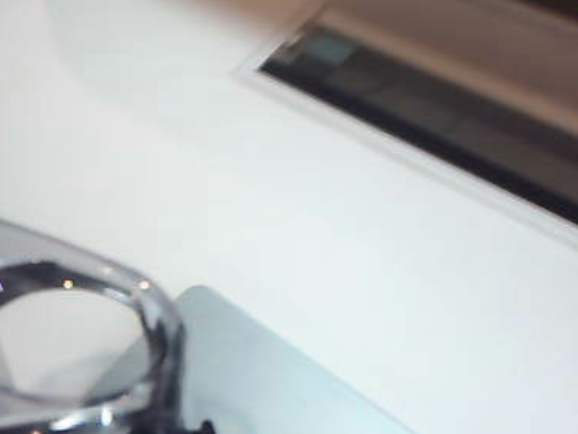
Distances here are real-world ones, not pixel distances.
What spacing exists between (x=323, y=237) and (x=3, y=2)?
1.110ft

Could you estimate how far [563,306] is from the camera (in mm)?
391

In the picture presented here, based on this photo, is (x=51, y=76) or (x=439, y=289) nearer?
(x=439, y=289)

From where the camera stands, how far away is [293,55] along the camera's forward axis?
0.51 m

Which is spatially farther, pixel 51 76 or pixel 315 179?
pixel 51 76

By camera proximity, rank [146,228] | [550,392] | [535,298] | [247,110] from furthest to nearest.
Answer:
[247,110], [146,228], [535,298], [550,392]

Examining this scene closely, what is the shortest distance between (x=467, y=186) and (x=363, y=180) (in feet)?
0.20

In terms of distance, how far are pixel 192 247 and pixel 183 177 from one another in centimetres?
5.4

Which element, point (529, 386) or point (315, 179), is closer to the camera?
point (529, 386)

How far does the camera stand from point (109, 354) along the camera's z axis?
37.6 cm

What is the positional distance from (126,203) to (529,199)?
0.24m

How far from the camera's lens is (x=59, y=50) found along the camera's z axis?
0.52m

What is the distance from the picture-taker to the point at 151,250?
41.3 cm

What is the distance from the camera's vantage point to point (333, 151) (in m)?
0.46

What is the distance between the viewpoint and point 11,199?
0.43 meters

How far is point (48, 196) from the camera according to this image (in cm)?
43.6

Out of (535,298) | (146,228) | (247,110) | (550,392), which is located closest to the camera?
(550,392)

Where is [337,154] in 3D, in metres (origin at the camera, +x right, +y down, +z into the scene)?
(0.031, -0.040, 0.454)

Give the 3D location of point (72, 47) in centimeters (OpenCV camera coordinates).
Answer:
(-16.4, -12.8, 51.7)

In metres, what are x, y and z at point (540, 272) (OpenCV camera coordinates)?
(0.138, 0.030, 0.404)

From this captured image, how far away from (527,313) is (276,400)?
0.15 meters

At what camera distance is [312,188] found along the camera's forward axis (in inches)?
17.27

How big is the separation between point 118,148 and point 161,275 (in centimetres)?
10.4
